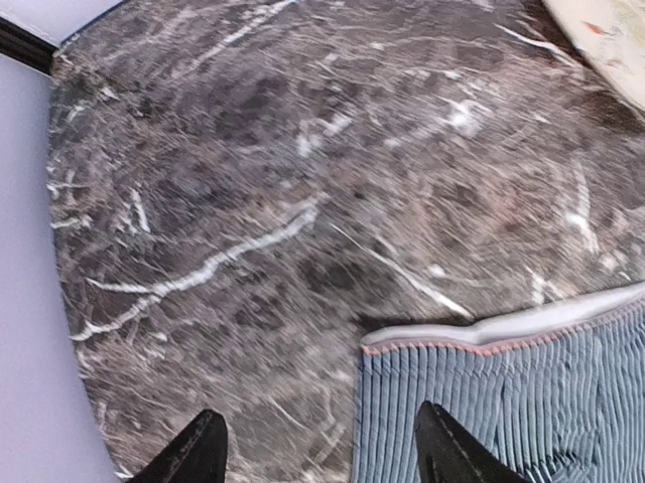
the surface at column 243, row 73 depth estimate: 25 centimeters
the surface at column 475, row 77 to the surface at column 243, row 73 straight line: 18 centimeters
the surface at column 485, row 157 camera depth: 22 centimeters
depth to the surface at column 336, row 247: 24 centimeters
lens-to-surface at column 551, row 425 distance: 20 centimeters
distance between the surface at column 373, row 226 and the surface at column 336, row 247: 3 centimeters
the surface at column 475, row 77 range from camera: 22 centimeters
